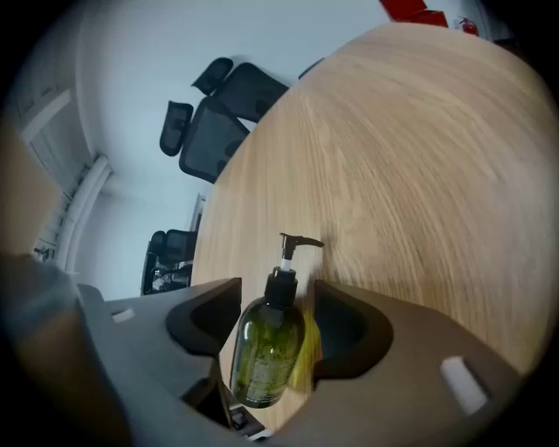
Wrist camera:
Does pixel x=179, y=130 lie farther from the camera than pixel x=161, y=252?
no

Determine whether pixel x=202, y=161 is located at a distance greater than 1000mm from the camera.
no

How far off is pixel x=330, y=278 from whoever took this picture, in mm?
104mm

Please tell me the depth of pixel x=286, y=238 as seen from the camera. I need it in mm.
97mm

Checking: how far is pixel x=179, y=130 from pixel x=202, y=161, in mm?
219mm

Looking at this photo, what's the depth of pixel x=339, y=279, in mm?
98mm

